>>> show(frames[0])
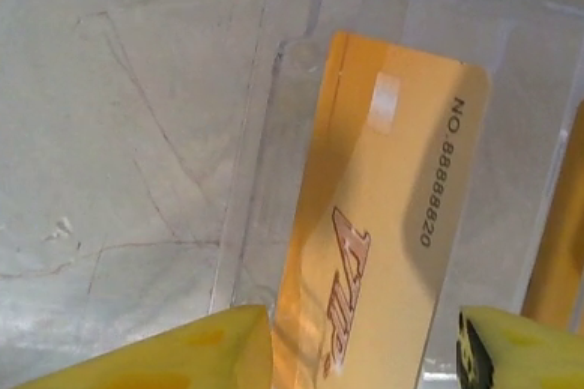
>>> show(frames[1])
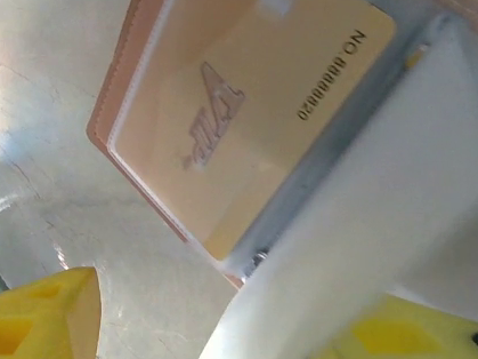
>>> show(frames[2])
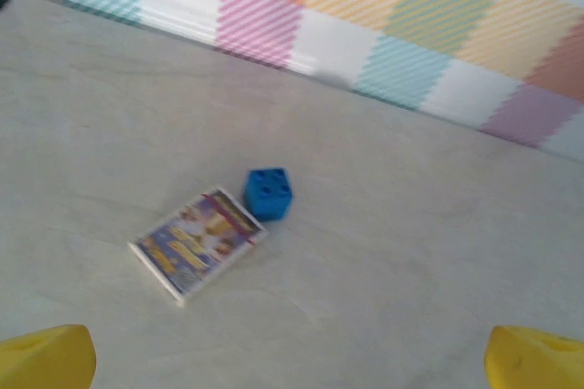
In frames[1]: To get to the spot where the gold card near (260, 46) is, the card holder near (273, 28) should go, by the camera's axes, 0.3 centimetres to the left, 0.4 centimetres down and 0.3 centimetres forward.
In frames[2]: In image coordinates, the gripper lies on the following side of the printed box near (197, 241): right.
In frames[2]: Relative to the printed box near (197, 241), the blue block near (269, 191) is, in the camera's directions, 5.3 centimetres to the right, 3.8 centimetres up and 1.6 centimetres forward.
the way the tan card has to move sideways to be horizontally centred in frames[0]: left.
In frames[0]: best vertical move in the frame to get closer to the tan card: up
